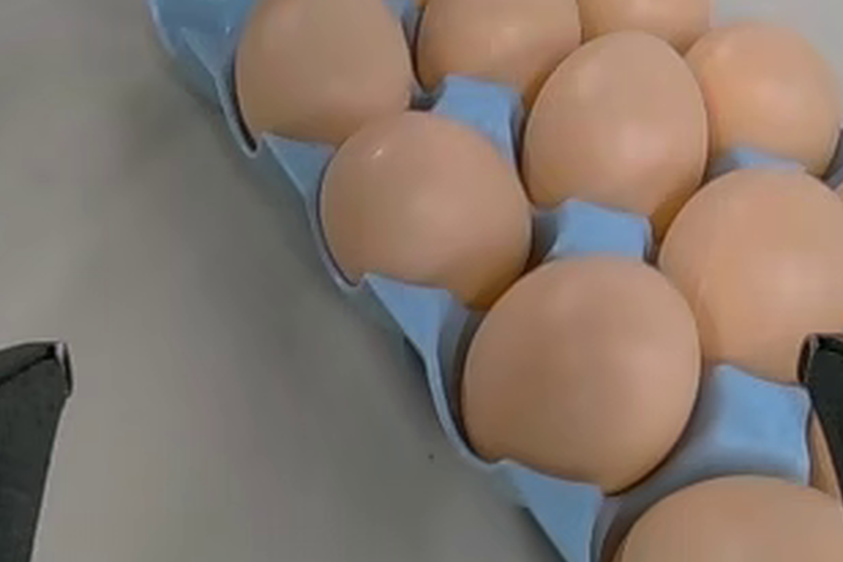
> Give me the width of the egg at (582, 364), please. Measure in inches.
Best guess: 1.5 inches.
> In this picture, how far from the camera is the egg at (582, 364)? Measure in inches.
The egg at (582, 364) sits about 7.3 inches away.
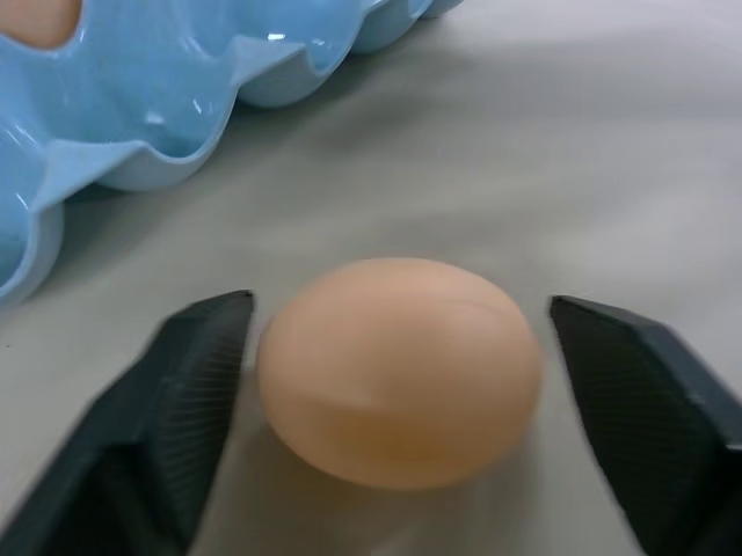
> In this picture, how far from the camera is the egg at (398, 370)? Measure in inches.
The egg at (398, 370) sits about 2.9 inches away.
